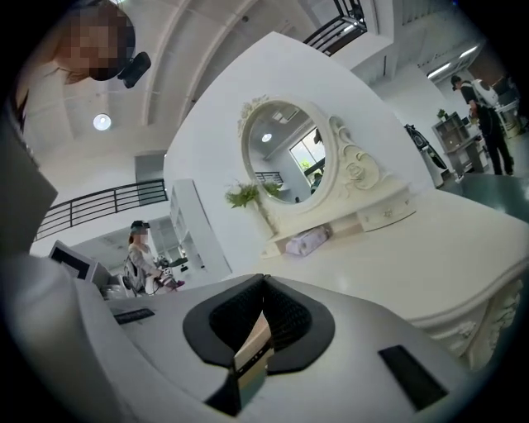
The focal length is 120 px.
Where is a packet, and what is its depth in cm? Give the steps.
Pixel: (307, 242)
Endpoints: (287, 252), (327, 234)
Span in the image = √((327 − 287)² + (252 − 234)²) = 44 px
Actual span ≈ 17.2 cm
Distance from the camera = focal length × actual span / span in the image = 120 × 17.2 / 44 = 46.9 cm
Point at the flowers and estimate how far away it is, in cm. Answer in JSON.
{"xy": [244, 196], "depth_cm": 63.3}
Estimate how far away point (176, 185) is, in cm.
129.5
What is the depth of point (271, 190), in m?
0.695
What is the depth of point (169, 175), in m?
2.384
